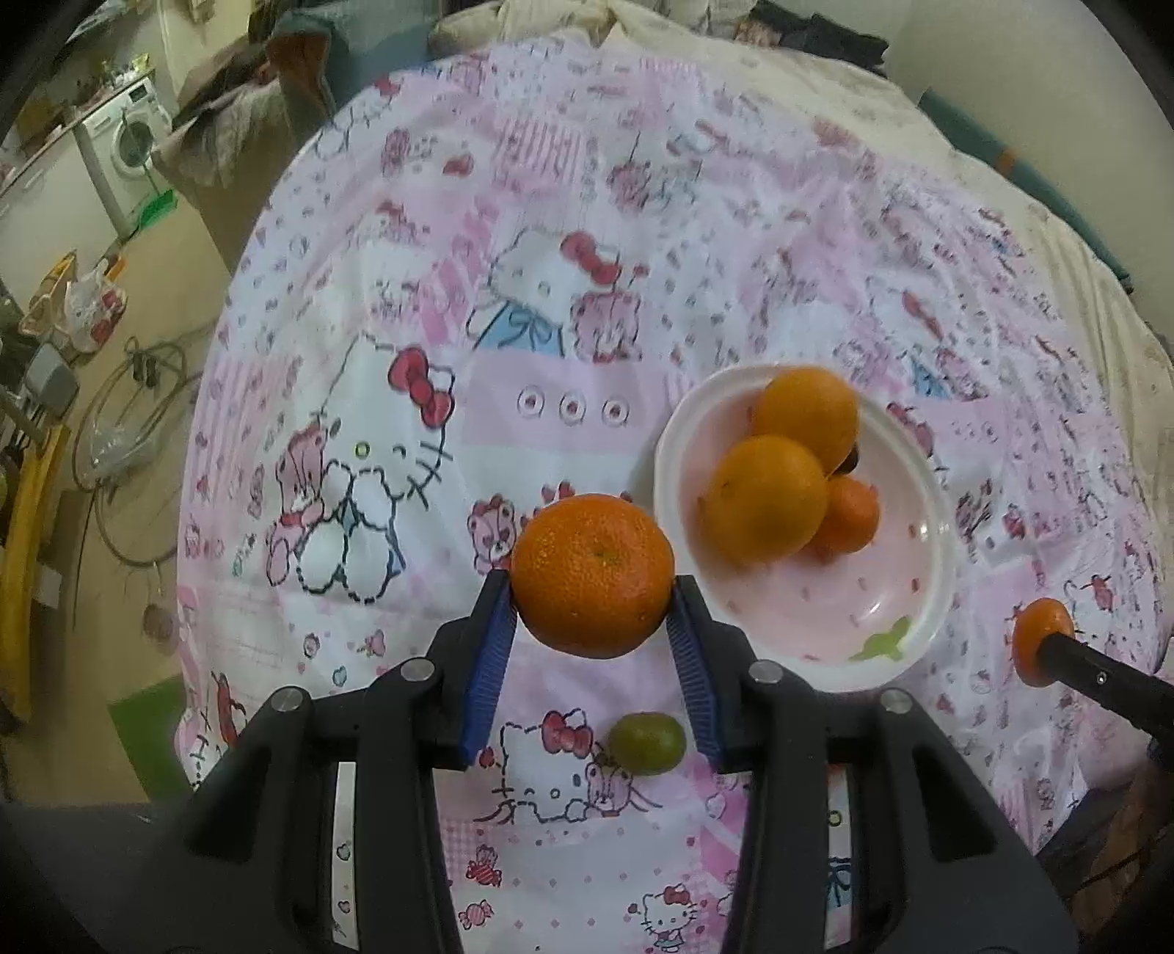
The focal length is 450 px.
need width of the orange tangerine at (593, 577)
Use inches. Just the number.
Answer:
1.7
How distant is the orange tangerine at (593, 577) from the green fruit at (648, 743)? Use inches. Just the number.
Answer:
4.1
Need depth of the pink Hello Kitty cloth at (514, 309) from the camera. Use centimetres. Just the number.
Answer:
26.0
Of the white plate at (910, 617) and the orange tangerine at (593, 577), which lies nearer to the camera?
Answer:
orange tangerine
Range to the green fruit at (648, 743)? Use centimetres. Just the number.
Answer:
15.9
